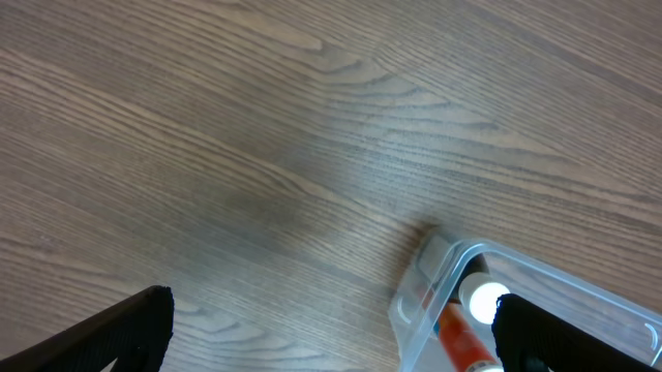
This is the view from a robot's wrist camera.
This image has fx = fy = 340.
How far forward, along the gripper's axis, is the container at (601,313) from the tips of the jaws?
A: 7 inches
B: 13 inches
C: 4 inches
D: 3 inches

A: 7 inches

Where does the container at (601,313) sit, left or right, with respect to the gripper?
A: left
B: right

B: right

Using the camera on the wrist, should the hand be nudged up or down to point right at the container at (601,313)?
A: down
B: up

A: down

